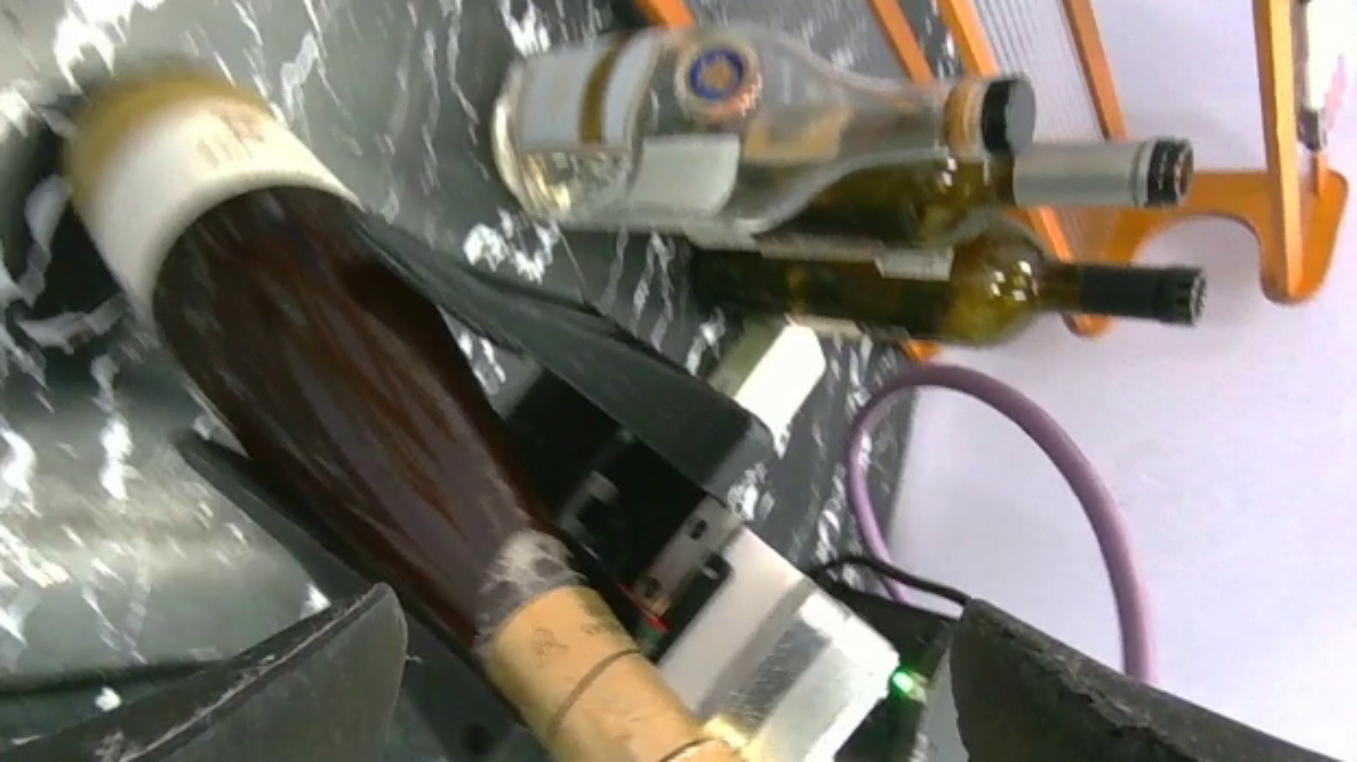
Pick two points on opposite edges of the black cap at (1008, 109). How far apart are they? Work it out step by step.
Real size ≈ 2.6 cm
Edges: (1008, 77), (1008, 153)
Size in pixels = 153 − 77 = 76 px
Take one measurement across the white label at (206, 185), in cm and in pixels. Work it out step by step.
Real size ≈ 6.6 cm
Edges: (100, 247), (294, 135)
Size in pixels = √((294 − 100)² + (247 − 135)²) = 224 px
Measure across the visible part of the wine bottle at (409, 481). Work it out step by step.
Real size ≈ 4.8 cm
Edges: (338, 535), (495, 417)
Size in pixels = √((495 − 338)² + (535 − 417)²) = 196 px
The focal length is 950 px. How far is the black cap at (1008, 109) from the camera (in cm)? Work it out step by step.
Depth = focal length × real size / size in pixels = 950 × 2.6 / 76 = 32.5 cm
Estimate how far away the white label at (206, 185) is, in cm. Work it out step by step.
Depth = focal length × real size / size in pixels = 950 × 6.6 / 224 = 28.0 cm
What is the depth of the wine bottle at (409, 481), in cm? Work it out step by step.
Depth = focal length × real size / size in pixels = 950 × 4.8 / 196 = 23.3 cm
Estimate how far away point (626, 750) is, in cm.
18.1
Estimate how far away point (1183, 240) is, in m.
0.811
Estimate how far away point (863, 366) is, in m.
0.806
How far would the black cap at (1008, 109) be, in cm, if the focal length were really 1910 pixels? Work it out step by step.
Depth = focal length × real size / size in pixels = 1910 × 2.6 / 76 = 65.3 cm
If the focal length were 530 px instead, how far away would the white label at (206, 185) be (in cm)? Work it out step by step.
Depth = focal length × real size / size in pixels = 530 × 6.6 / 224 = 15.6 cm
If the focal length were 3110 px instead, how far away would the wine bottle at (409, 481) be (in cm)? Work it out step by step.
Depth = focal length × real size / size in pixels = 3110 × 4.8 / 196 = 76.2 cm
